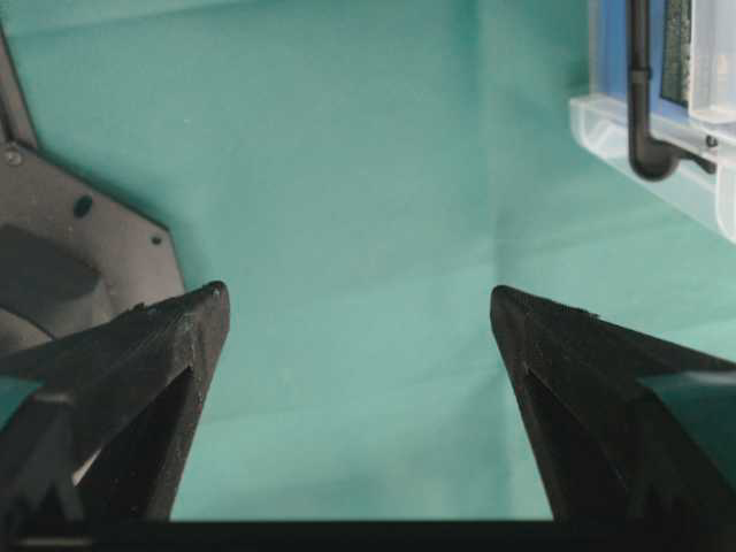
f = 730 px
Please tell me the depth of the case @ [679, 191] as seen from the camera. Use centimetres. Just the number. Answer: 31.8
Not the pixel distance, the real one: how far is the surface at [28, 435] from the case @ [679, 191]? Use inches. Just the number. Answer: 11.7
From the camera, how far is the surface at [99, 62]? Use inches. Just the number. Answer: 14.4
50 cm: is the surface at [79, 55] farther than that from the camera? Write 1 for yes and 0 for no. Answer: 0
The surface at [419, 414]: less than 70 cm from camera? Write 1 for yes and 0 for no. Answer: 1
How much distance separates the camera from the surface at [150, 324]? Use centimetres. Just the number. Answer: 12.8
